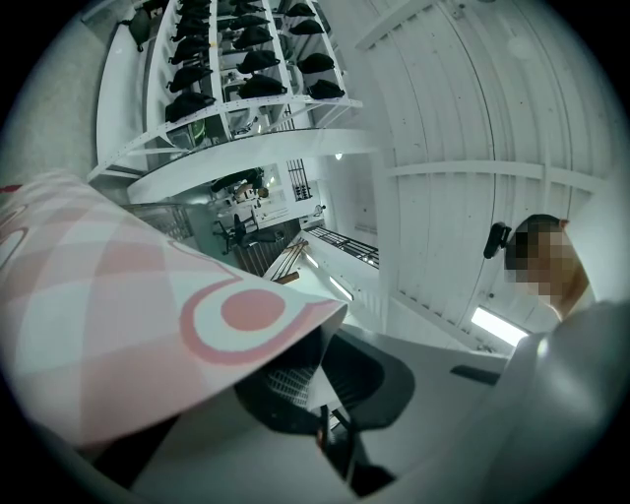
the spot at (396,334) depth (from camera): 96 inches
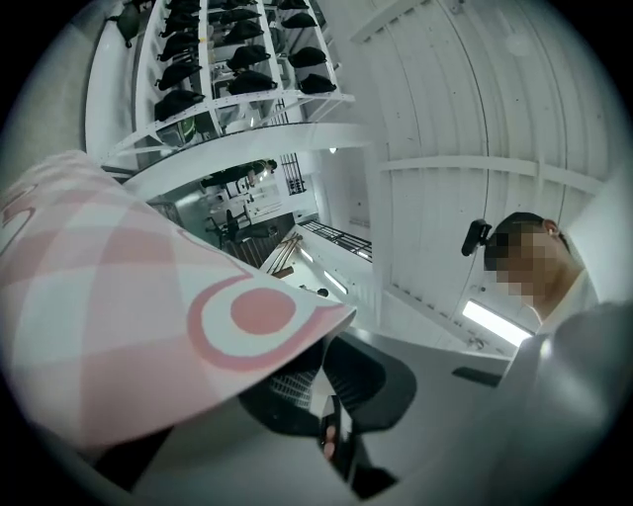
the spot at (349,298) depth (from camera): 142 inches
